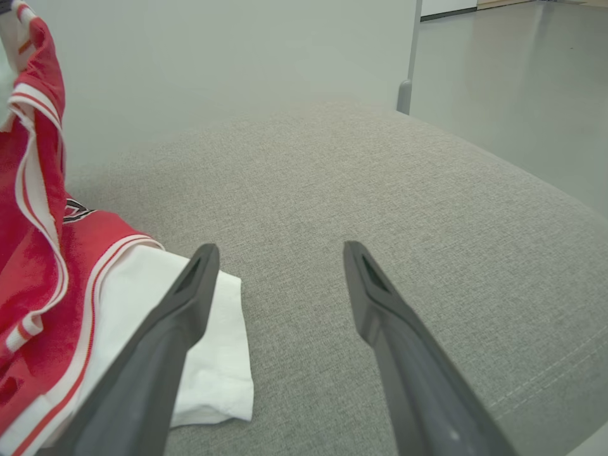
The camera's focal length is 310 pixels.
How far apart, point to point, are point [107, 223] and point [266, 243]? I need it in cm. Just the number.
Answer:
12
Could you estimate how far point [304, 265] is from the camera? I need it in cm. Just the number.
Answer:
23
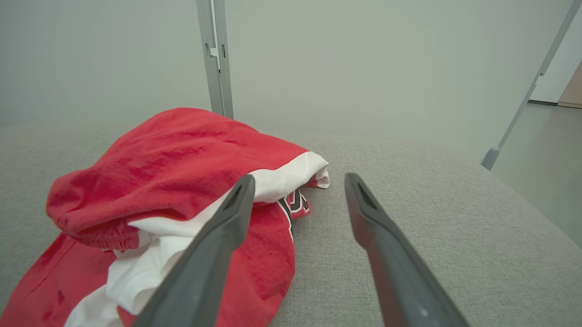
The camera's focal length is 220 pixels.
How far apart, point to point, are the garment at [173, 173] and point [464, 90]? I need it in cm. Just the number.
Answer:
86
Could you estimate how far the garment at [173, 173] is from the camera? I need it in cm. Just the number.
Answer:
16
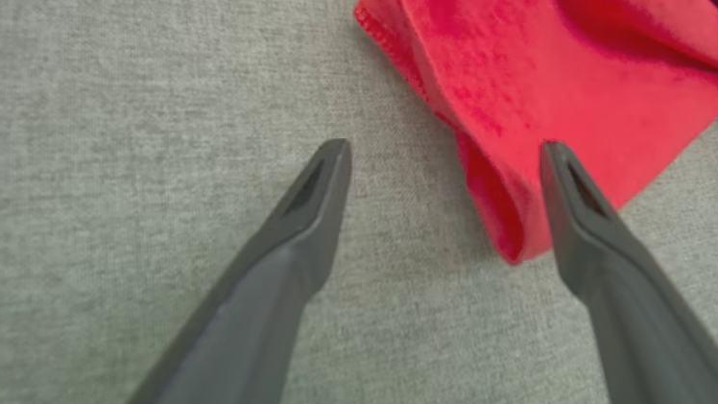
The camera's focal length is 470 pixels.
How far apart, point to point, are point [242, 226] and point [658, 49]? I need it in cm. Just the number.
Answer:
15
Could you estimate how far point [59, 392] is from the camera? I need it in cm. Just the number.
Answer:
10
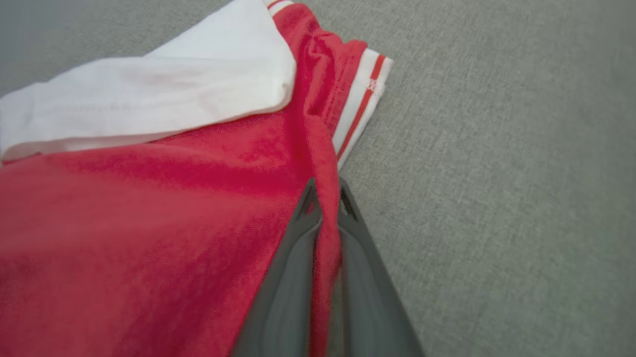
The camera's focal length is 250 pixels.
How far apart, point to point, are the striped cuff at [363, 98] and point [100, 180]? I need it in cm. Just the number.
Answer:
12
Could you estimate how far the striped cuff at [363, 98] is from the camera? I need it in cm. Just the number.
Answer:
11
